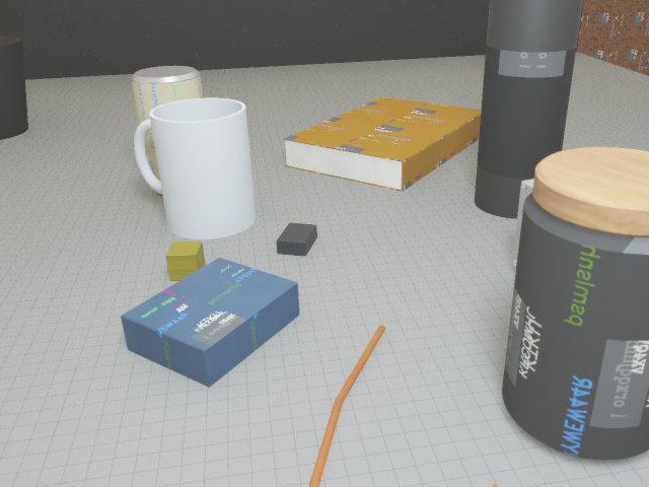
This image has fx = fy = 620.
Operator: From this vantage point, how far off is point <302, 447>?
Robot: Somewhere near 32.7 cm.
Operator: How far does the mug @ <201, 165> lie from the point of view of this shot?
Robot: 52.4 cm from the camera.
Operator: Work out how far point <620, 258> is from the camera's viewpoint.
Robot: Close to 25.4 cm.
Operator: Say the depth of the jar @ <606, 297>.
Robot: Depth: 26.4 cm.
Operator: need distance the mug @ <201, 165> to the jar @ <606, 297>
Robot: That's roughly 35.6 cm.
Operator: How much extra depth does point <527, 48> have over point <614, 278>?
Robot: Roughly 24.4 cm farther from the camera.
